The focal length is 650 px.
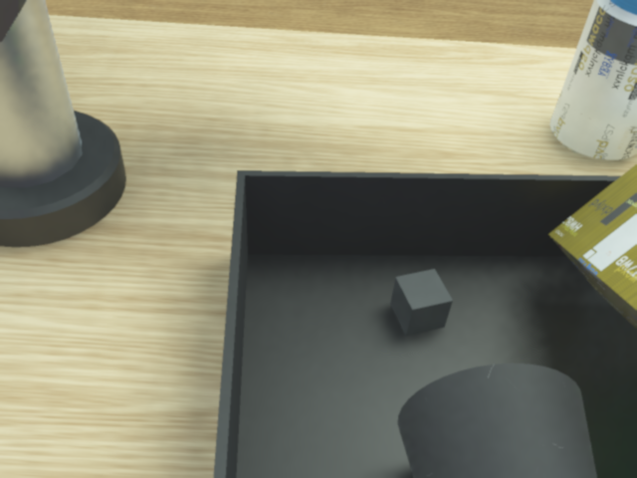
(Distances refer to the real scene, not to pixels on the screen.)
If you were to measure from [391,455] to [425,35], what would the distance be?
5.919ft

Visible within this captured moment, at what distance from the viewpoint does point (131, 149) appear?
0.538m

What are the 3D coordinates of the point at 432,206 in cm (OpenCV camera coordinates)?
(7.6, -2.1, 43.2)

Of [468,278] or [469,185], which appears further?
[468,278]

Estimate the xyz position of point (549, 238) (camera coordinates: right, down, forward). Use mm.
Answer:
(163, 0, 458)

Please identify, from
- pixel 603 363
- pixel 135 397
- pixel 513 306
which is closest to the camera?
pixel 135 397

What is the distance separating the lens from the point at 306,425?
367 mm

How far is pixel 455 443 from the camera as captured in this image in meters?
0.283

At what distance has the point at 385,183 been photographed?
16.37 inches

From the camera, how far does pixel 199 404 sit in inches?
14.82

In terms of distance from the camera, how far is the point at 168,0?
6.741 feet

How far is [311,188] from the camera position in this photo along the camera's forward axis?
1.366 ft

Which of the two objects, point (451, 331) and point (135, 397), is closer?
point (135, 397)

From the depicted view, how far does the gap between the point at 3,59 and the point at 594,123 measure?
1.438 feet

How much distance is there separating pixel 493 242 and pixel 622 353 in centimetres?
10.9

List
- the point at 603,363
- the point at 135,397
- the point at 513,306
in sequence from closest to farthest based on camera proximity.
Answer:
the point at 135,397
the point at 603,363
the point at 513,306

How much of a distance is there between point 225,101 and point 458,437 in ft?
1.326

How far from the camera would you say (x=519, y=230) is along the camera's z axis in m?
0.451

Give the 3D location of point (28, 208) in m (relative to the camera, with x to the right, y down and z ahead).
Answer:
(-0.193, -0.020, 0.433)

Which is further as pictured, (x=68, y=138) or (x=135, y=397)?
(x=68, y=138)

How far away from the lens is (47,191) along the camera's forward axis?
0.446 m

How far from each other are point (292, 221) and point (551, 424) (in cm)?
21.6

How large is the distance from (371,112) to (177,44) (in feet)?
0.719
